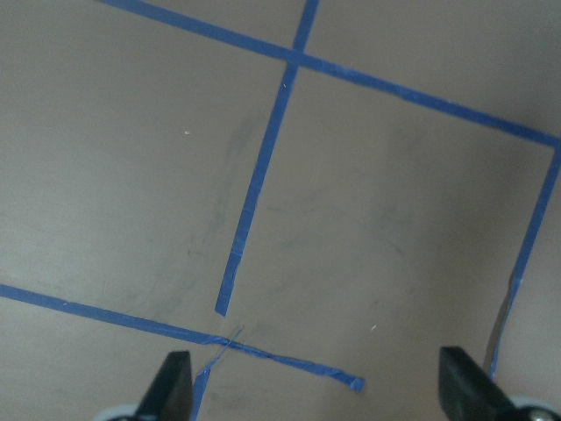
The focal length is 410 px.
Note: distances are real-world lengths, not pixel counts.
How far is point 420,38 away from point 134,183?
0.827 feet

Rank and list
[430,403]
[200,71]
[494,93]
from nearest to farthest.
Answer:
[200,71] → [494,93] → [430,403]

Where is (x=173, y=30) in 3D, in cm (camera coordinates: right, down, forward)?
(-8.4, -13.3, 30.4)

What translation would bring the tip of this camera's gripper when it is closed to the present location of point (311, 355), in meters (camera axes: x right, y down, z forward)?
(0.011, 0.066, 0.185)

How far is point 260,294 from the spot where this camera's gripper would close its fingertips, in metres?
0.178

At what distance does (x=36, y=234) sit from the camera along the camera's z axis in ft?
1.032

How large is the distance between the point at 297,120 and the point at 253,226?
0.091 meters

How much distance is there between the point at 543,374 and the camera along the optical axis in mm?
363

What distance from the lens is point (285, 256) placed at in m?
0.332

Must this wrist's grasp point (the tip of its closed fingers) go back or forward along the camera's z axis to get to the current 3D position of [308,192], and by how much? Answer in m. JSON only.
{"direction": "forward", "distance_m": 0.167}

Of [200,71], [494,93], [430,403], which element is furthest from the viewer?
[430,403]

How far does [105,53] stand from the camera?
30.2cm

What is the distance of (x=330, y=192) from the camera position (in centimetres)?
32.8

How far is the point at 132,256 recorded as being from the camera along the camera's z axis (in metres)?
0.322

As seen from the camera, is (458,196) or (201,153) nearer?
(201,153)

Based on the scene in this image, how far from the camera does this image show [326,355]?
1.133 ft

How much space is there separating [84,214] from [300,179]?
0.171m

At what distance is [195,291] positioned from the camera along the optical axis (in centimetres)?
33.0

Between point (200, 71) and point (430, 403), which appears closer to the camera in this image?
point (200, 71)

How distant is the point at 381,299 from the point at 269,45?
225mm

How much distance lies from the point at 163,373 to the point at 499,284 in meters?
0.315

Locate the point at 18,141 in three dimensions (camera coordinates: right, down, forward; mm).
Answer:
(-202, -50, 305)

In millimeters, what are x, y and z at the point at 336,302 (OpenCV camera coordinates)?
(42, 79, 340)

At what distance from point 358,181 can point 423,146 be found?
60 millimetres

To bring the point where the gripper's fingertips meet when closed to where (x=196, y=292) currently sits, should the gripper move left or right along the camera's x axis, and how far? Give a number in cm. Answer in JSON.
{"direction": "left", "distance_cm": 8.3}

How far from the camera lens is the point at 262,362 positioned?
34.2 cm

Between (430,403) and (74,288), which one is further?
(430,403)
